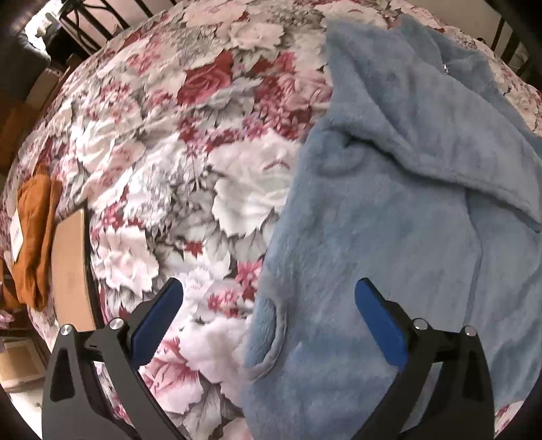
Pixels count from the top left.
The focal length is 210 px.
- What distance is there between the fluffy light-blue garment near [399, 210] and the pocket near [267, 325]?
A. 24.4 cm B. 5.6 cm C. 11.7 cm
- C.
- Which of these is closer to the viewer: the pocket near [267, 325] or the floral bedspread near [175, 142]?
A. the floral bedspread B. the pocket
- B.
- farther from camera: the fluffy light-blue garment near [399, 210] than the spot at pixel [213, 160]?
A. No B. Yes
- A.
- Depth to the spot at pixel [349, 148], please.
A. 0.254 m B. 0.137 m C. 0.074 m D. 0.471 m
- B.
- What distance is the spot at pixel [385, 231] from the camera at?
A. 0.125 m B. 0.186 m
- A.
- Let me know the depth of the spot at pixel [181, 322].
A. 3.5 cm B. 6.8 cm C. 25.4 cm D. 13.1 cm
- D.
